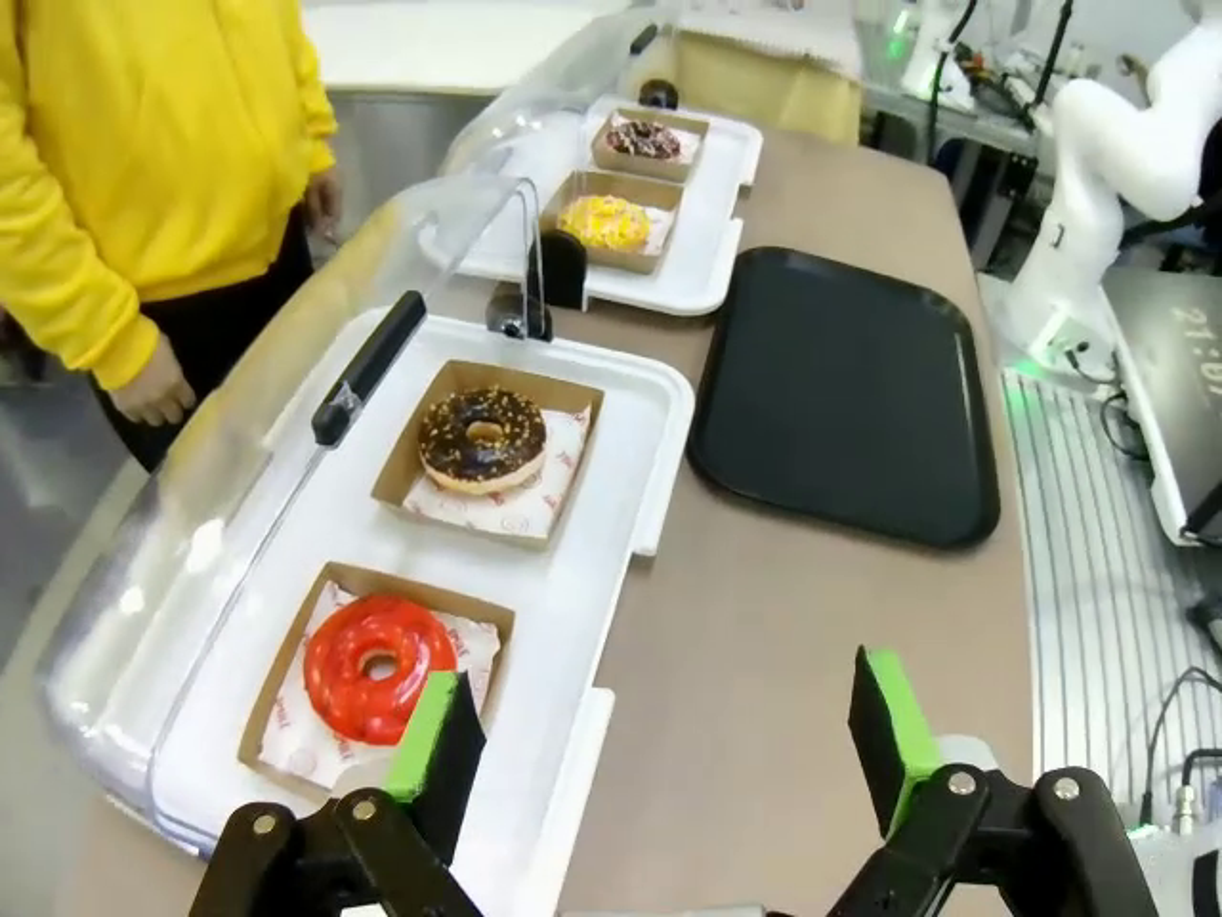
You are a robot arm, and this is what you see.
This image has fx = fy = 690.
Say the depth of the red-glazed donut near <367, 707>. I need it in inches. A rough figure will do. 14 inches.
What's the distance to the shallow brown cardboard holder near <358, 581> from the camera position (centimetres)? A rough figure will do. 42 centimetres.
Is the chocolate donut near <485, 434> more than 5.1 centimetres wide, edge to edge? Yes.
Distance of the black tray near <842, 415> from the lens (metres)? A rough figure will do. 0.58 metres.
